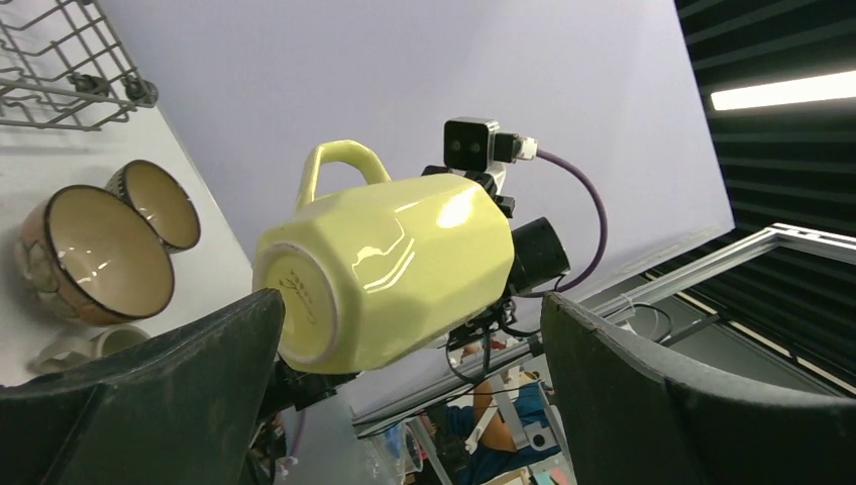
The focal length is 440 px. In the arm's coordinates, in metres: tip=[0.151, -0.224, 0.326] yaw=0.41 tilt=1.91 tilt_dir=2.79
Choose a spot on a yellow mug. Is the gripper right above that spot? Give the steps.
Yellow mug: at (385, 262)
Going straight down, the gripper lands at: (373, 315)
Gap right in the image ≈ -0.015 m, after correcting for the viewing angle (in raw pixels, the point is right of the landing spot)
Gap up in the image ≈ 0.005 m
Image right, in the arm's axes = (cos(yaw), sin(yaw)) = (cos(0.41), sin(0.41)) = (0.917, 0.399)
Image up, in the arm's axes = (-sin(yaw), cos(yaw)) = (-0.399, 0.917)
Move = gap right × image right + gap up × image up = -0.015 × (0.917, 0.399) + 0.005 × (-0.399, 0.917) = (-0.016, -0.001) m
New position = tip + move = (0.151, -0.224) + (-0.016, -0.001) = (0.135, -0.225) m
Length of the move = √((-0.016)² + (-0.001)²) = 0.016 m
Lined up (within 0.02 m)? 0.016 < 0.02, so yes
